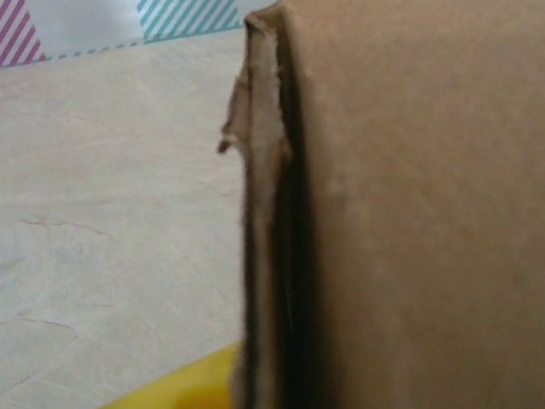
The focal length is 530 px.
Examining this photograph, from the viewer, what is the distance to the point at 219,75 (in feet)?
1.26

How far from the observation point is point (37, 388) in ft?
0.67

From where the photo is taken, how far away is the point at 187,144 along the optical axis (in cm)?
31.9

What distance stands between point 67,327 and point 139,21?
0.32 metres

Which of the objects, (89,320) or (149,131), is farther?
(149,131)

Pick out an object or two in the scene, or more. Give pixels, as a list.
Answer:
- paper box (481,229)

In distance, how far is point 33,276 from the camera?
0.25 m

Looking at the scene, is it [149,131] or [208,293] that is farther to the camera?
[149,131]

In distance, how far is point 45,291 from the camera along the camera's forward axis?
241 mm

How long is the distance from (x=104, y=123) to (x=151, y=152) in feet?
0.18

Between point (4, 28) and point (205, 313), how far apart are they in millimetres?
354

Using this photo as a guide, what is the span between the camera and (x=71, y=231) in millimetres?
270

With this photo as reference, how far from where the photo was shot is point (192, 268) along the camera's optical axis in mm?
242

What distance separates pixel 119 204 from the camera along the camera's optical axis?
282 mm

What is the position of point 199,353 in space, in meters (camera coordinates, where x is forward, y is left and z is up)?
(0.208, 0.028, -0.057)

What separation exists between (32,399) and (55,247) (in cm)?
8.1

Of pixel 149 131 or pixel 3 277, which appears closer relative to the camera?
pixel 3 277

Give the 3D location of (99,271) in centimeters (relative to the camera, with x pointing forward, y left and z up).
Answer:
(24.7, 7.9, -3.0)
